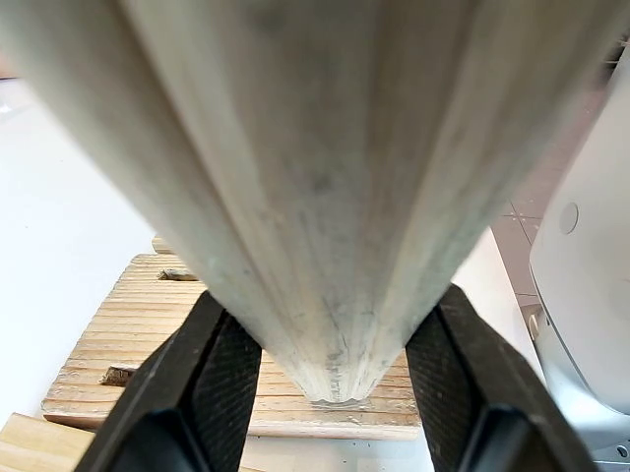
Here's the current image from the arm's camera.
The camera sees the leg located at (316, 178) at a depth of 1.7 in.
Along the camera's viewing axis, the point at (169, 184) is 1.8 in out.
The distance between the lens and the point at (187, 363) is 2.3 in.
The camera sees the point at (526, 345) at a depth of 9.9 in.
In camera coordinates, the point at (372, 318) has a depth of 2.6 in.
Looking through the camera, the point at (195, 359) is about 2.3 in away.
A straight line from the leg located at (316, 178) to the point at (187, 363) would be 1.7 in long.
